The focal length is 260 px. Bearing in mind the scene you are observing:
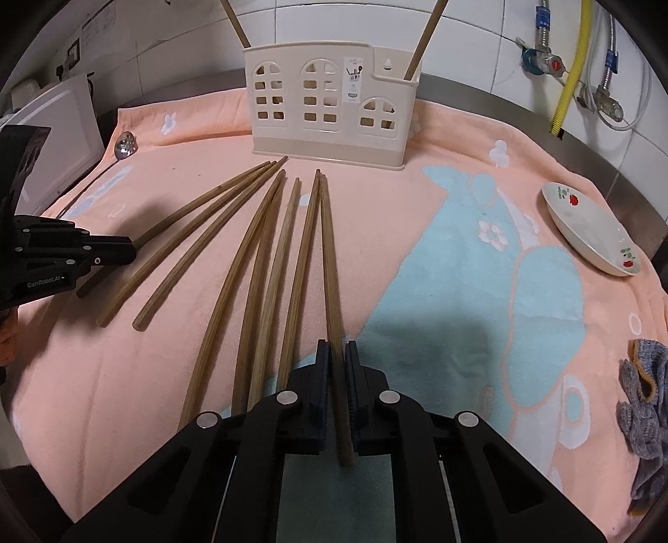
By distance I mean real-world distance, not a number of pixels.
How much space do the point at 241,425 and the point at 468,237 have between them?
0.688ft

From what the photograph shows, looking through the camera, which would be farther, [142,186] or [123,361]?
[142,186]

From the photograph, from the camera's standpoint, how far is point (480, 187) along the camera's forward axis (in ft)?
0.86

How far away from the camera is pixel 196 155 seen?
296 millimetres

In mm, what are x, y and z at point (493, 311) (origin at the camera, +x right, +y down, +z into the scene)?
(107, 18, 147)

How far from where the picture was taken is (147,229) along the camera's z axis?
0.19m

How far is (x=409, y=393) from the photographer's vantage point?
11.5 centimetres

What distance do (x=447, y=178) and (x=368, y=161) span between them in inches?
3.87

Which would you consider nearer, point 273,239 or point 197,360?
point 197,360

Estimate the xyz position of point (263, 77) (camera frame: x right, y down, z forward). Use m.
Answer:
(-0.077, -0.226, 0.207)

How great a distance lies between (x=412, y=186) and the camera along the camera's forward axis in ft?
0.80

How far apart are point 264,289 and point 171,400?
0.285 feet

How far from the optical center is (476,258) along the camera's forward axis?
0.18 m

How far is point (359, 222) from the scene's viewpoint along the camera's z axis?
19.9 centimetres

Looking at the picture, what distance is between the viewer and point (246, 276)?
15.9cm

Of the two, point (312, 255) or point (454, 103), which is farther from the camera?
point (454, 103)

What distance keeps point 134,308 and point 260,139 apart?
0.24 m

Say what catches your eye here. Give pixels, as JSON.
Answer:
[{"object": "grey cloth", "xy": [647, 401]}]
